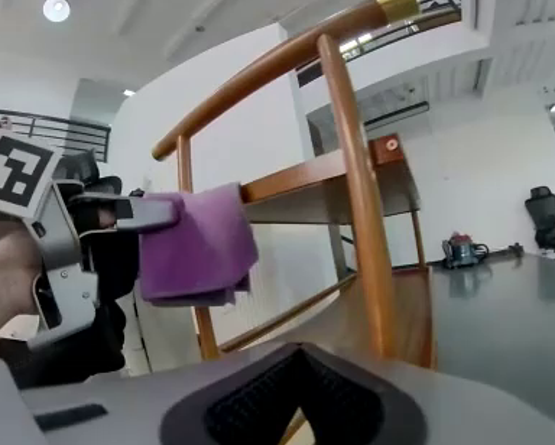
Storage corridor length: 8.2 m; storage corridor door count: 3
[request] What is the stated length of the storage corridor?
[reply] 8.2 m
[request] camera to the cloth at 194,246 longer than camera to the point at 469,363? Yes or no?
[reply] No.
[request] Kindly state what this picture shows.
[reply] The picture shows a gripper holding a purple cloth next to a wooden shelf-like structure in a large indoor space.
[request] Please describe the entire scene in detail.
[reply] A gripper on the left holds a folded purple cloth beside a wooden frame with brown rails and shelf-like panels. Behind it is a high-ceilinged indoor space with white walls, upper-level railings and overhead lights. A dark, smooth surface extends to the right, with a small piece of equipment near the far wall.
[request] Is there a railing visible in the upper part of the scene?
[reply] Yes, there is.
